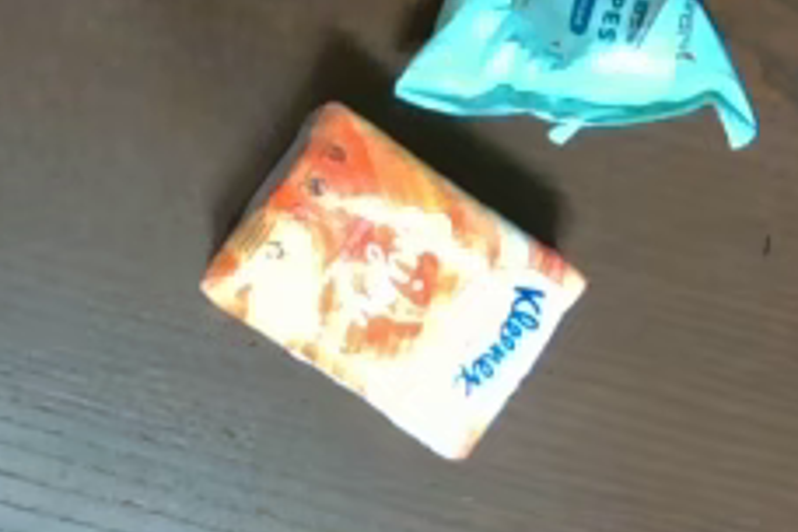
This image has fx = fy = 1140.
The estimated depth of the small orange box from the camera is 25.6 cm.
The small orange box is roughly 5.0 cm across.
